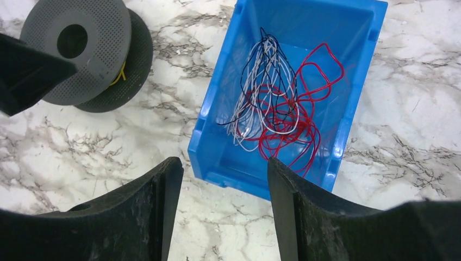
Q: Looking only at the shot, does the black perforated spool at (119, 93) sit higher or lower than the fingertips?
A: higher
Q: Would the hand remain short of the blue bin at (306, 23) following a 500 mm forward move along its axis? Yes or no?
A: no
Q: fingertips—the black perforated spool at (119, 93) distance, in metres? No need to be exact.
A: 0.33 m
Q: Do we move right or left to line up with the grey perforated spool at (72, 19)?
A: left
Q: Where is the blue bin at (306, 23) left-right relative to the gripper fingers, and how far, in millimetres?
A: right by 98 mm
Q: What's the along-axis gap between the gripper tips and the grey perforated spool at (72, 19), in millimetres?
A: 284 mm
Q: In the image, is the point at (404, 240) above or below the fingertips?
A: below
